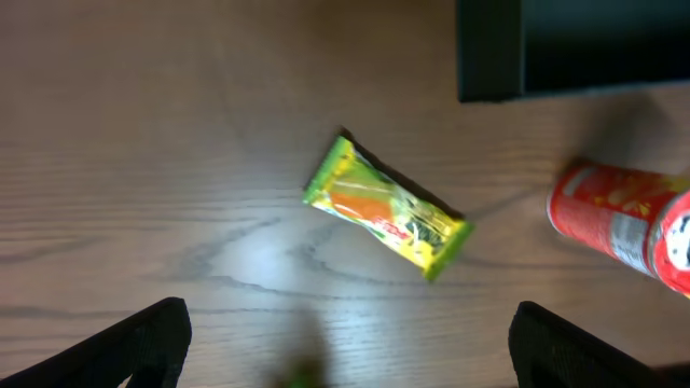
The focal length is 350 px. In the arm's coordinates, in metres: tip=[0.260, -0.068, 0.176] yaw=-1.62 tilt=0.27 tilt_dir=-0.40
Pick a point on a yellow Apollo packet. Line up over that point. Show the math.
Yellow Apollo packet: pixel (353, 192)
Going straight down, the gripper lands at: (324, 194)
Error right in the picture ≈ 0.021 m
Error up in the picture ≈ 0.001 m
Picture right, in the arm's axes = (cos(yaw), sin(yaw)) = (cos(-1.62), sin(-1.62)) = (-0.049, -0.999)
Picture up, in the arm's axes = (-sin(yaw), cos(yaw)) = (0.999, -0.049)
Move = error right · picture right + error up · picture up = 0.021 · (-0.049, -0.999) + 0.001 · (0.999, -0.049) = (0.000, -0.021) m
Goal = tip + move = (0.260, -0.068) + (0.000, -0.021) = (0.260, -0.089) m
Length of the move = √(0.000² + (-0.021)²) = 0.021 m
Lined up before the move (within 0.02 m)? 0.021 ≥ 0.02, so no
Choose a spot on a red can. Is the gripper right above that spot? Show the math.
Red can: pixel (617, 208)
Going straight down, the gripper lands at: (324, 194)
Error right in the picture ≈ 0.189 m
Error up in the picture ≈ 0.000 m
Picture right, in the arm's axes = (cos(yaw), sin(yaw)) = (cos(-1.62), sin(-1.62)) = (-0.049, -0.999)
Picture up, in the arm's axes = (-sin(yaw), cos(yaw)) = (0.999, -0.049)
Move = error right · picture right + error up · picture up = 0.189 · (-0.049, -0.999) + 0.000 · (0.999, -0.049) = (-0.009, -0.189) m
Goal = tip + move = (0.260, -0.068) + (-0.009, -0.189) = (0.251, -0.257) m
Length of the move = √((-0.009)² + (-0.189)²) = 0.189 m
Lined up (within 0.02 m)? 0.189 ≥ 0.02, so no
